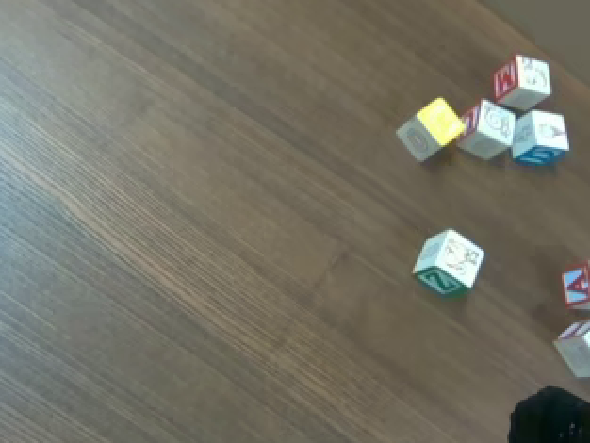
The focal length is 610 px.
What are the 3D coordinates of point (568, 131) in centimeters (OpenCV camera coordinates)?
(23.1, -7.7, 54.3)

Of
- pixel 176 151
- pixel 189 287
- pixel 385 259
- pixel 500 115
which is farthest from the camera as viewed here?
pixel 500 115

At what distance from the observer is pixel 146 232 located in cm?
37.6

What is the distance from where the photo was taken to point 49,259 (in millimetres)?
349

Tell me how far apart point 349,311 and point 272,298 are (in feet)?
0.177

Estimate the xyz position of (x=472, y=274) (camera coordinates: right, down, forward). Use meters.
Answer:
(0.115, 0.035, 0.419)

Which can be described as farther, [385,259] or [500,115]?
[500,115]

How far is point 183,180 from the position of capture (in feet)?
1.303

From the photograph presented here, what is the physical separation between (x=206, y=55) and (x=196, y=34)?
0.060ft

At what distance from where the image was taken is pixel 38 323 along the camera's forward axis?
33.6 cm

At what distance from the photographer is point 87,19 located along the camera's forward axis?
40.9cm

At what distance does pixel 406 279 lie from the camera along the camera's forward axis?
43.4 centimetres

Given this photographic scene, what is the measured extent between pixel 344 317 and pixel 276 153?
0.121 meters

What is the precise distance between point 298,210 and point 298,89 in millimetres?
96

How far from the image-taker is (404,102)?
1.597 ft

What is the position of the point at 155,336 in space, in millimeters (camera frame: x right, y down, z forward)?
(-83, 68, 359)

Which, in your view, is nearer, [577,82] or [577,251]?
[577,251]

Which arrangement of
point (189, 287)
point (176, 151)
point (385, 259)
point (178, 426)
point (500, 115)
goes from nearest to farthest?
1. point (178, 426)
2. point (189, 287)
3. point (176, 151)
4. point (385, 259)
5. point (500, 115)

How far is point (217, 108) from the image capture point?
16.69 inches

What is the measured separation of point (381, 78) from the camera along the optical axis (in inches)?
19.17

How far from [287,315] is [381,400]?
0.080 m

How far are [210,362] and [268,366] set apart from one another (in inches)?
1.45
